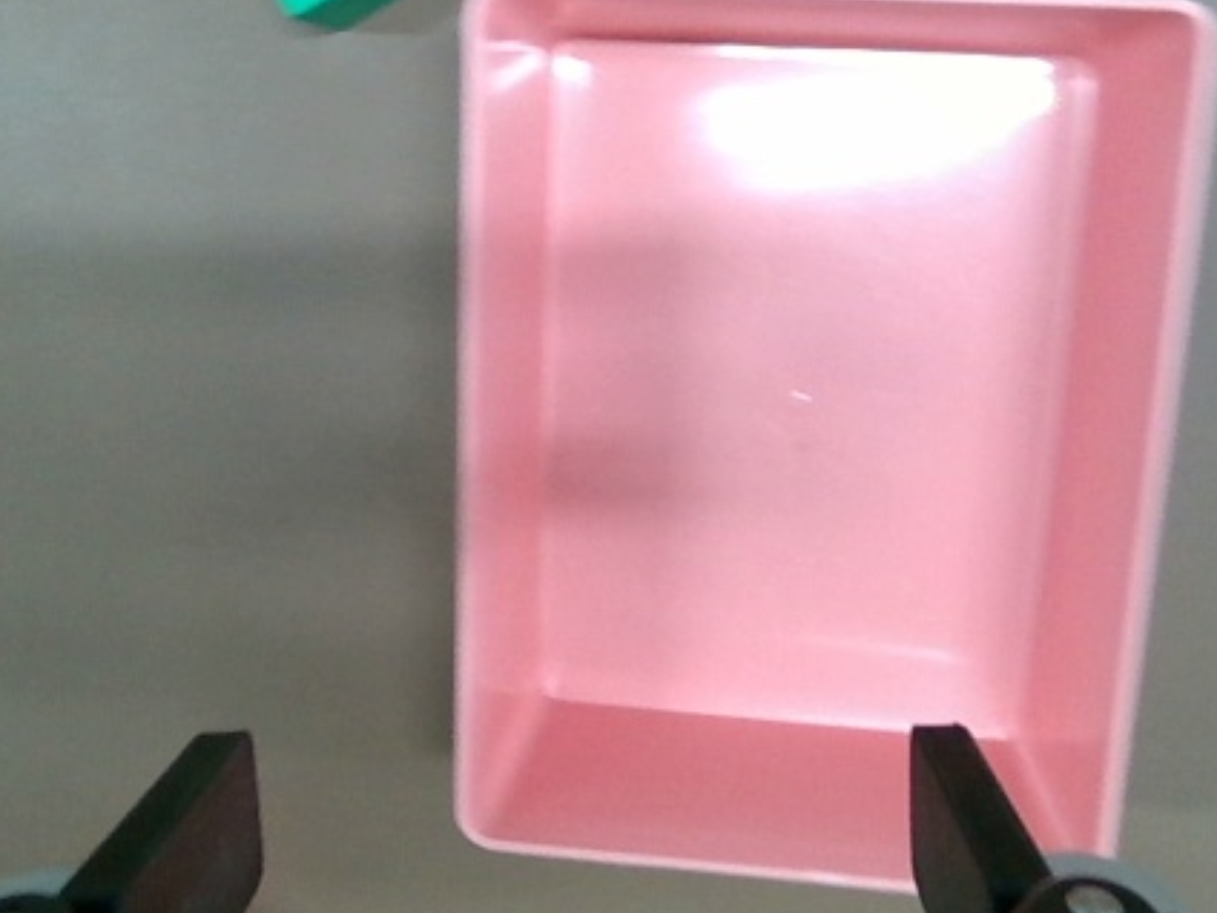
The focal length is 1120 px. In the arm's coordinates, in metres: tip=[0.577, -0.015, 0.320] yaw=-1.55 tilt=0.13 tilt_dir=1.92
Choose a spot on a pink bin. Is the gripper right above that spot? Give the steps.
Pink bin: pixel (1169, 368)
Going straight down, the gripper lands at: (717, 359)
Offset right in the image ≈ 0.157 m
Offset up in the image ≈ 0.015 m
Image right, in the arm's axes = (cos(yaw), sin(yaw)) = (cos(-1.55), sin(-1.55)) = (0.021, -1.000)
Image up, in the arm's axes = (-sin(yaw), cos(yaw)) = (1.000, 0.021)
Move = offset right × image right + offset up × image up = 0.157 × (0.021, -1.000) + 0.015 × (1.000, 0.021) = (0.018, -0.157) m
New position = tip + move = (0.577, -0.015) + (0.018, -0.157) = (0.595, -0.172) m
Distance to move = √(0.018² + (-0.157)²) = 0.158 m
Lined up (within 0.02 m)? 0.158 ≥ 0.02, so no
